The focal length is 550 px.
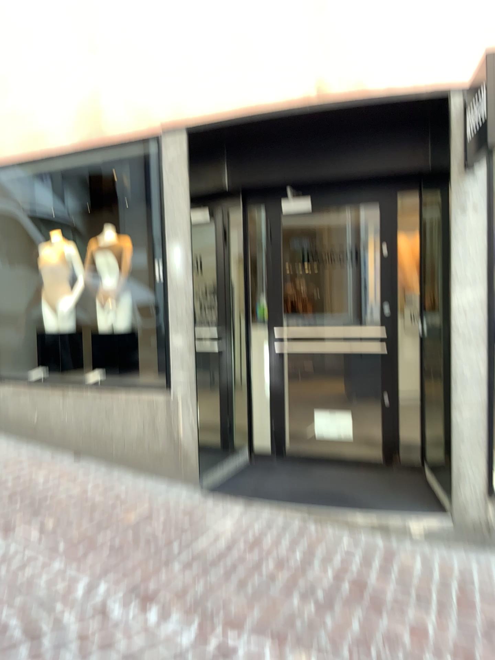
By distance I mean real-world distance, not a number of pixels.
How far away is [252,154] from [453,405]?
2.32m

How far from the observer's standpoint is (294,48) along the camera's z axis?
339 centimetres

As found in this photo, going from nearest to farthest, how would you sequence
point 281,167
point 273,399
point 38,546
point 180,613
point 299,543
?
point 180,613, point 38,546, point 299,543, point 281,167, point 273,399

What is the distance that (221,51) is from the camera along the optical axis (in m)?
3.58

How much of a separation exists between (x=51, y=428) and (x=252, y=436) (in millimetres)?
1705

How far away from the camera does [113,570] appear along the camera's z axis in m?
2.81

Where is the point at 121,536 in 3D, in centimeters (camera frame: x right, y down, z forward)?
(-73, 119, 316)

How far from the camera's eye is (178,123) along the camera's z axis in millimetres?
3742

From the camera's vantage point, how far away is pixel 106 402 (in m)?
4.18

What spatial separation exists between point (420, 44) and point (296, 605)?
3.12 m

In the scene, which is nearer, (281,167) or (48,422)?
(281,167)

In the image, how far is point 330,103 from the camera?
3.35m

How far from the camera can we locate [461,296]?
320cm

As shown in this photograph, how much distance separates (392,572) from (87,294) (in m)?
3.21

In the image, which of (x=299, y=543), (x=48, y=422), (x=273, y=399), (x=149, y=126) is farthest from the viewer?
(x=273, y=399)

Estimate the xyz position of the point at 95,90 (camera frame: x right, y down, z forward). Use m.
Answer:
(-1.13, -1.75, 4.07)

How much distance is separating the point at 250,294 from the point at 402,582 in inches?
104

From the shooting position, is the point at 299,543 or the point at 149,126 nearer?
the point at 299,543

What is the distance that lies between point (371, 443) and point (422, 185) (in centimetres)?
229

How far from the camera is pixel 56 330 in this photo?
484 cm

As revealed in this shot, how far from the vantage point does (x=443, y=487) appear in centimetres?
384

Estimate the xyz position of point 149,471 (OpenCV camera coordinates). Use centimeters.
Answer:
(-73, 106, 407)

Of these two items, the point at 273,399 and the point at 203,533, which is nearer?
the point at 203,533
